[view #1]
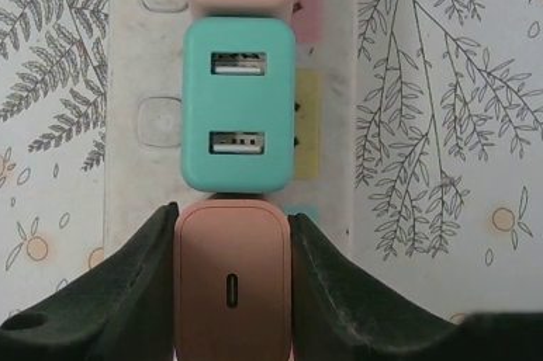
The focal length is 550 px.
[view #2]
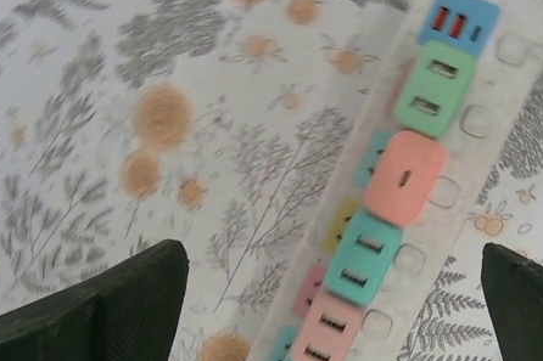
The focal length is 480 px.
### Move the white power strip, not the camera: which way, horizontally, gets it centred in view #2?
Left

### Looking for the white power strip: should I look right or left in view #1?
Left

